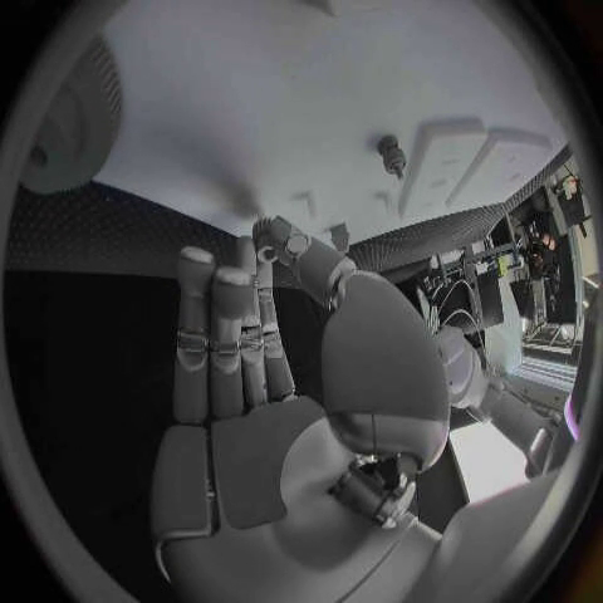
Under 0.038m from the camera, point <259, 162>? (Y/N)
N

Guess how far point <200, 192> is from the lens. Tell me briefly.
0.089m, roughly.

Which is at a greater distance from the camera, point <425, 172> or point <400, 158>? Answer in a sentence.
My answer is point <425, 172>.

How much distance separates the camera from point <295, 123>? Tell me briefly.
Looks like 0.064m.

Next, the distance between point <200, 192> and point <397, 220>. Tell me briefly.
Just about 0.217m.

